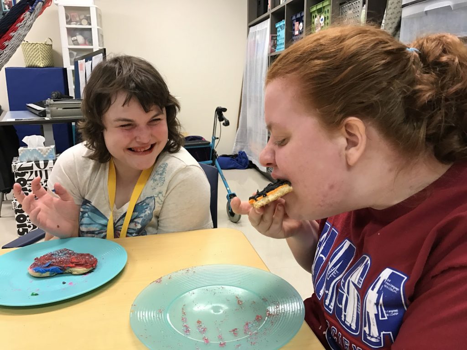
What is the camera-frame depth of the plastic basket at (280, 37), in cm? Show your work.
Edges: (280, 20), (281, 51)
True size across the view ≈ 33.7 cm
Size in pixels = √((281 − 280)² + (51 − 20)²) = 31 px
Focal length ≈ 360 px
Distance = focal length × true size / size in pixels = 360 × 33.7 / 31 = 391.4 cm
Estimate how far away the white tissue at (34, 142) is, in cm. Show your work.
Edges: (22, 141), (45, 140)
True size across the view ≈ 18.1 cm
Size in pixels = √((45 − 22)² + (141 − 140)²) = 23 px
Distance = focal length × true size / size in pixels = 360 × 18.1 / 23 = 283.3 cm
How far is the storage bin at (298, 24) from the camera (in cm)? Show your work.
Edges: (297, 12), (297, 39)
True size across the view ≈ 26.8 cm
Size in pixels = 39 − 12 = 27 px
Distance = focal length × true size / size in pixels = 360 × 26.8 / 27 = 357.3 cm
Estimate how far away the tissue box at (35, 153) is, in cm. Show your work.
Edges: (18, 154), (55, 152)
True size across the view ≈ 28.3 cm
Size in pixels = √((55 − 18)² + (154 − 152)²) = 37 px
Distance = focal length × true size / size in pixels = 360 × 28.3 / 37 = 275.4 cm
